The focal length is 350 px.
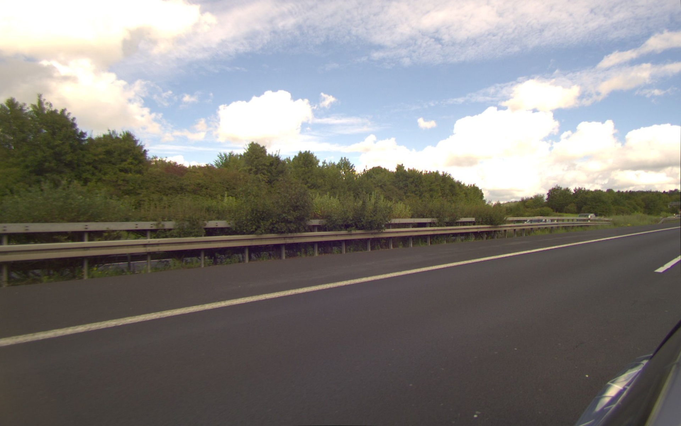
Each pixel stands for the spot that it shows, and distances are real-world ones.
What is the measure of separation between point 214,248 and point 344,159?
155 ft

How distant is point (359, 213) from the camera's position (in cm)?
1302

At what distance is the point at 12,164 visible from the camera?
26.6m

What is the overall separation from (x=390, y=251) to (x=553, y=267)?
16.1 feet

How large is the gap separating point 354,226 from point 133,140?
99.1ft

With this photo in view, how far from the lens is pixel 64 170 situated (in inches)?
1078

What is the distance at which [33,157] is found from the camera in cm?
2580

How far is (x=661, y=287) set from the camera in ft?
22.9

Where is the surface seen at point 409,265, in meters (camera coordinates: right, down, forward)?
(1.96, 1.44, 9.41)

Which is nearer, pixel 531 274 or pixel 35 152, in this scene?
pixel 531 274

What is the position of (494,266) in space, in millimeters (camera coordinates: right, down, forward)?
(4207, 1458, 9316)

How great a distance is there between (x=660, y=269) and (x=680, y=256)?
433 centimetres

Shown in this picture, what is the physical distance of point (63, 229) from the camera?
7665mm

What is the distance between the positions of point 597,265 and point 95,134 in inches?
1456

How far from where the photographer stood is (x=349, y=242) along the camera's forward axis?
50.0 feet

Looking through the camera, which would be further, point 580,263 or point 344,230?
point 344,230

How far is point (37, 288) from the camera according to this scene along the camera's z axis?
20.9ft

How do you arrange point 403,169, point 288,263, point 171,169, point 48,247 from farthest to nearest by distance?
point 403,169, point 171,169, point 288,263, point 48,247

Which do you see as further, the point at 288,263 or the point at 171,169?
the point at 171,169

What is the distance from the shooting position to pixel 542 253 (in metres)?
12.2

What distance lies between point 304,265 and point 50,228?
18.4 feet

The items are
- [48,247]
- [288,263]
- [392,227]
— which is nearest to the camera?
[48,247]

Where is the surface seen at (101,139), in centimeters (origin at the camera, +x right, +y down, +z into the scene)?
(-2157, -615, 3239)
